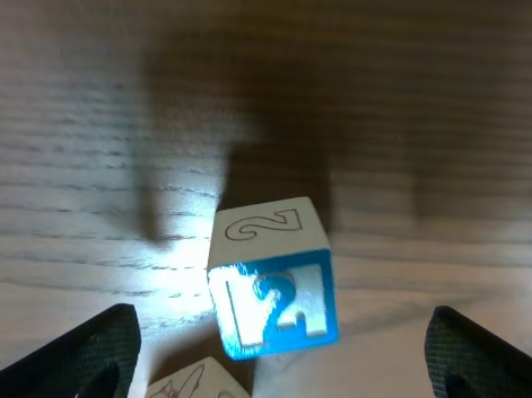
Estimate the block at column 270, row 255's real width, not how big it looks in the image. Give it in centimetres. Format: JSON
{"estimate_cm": 2.8}
